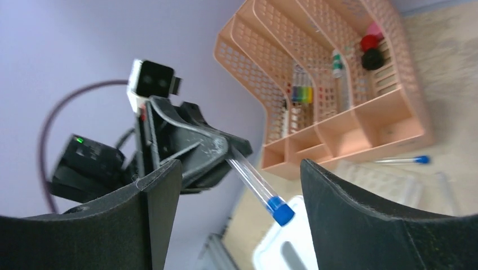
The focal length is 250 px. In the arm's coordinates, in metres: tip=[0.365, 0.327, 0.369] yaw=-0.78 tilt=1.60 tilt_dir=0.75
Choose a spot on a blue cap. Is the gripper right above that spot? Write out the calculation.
Blue cap: at (280, 210)
Going straight down, the gripper lands at: (473, 258)
Offset right in the picture ≈ -0.005 m
Offset up in the picture ≈ -0.019 m (measured in the arm's xy plane; from this camera angle, the point appears above the landing spot)
Picture right, in the arm's axes = (cos(yaw), sin(yaw)) = (cos(-0.78), sin(-0.78)) = (0.711, -0.703)
Picture up, in the arm's axes = (-sin(yaw), cos(yaw)) = (0.703, 0.711)
Move = offset right · picture right + offset up · picture up = -0.005 · (0.711, -0.703) + (-0.019) · (0.703, 0.711) = (-0.017, -0.010) m
New position = tip + move = (0.365, 0.327) + (-0.017, -0.010) = (0.348, 0.317) m
Distance to move = √((-0.017)² + (-0.010)²) = 0.01972 m
Lined up (within 0.02 m)? 0.01972 < 0.02, so yes
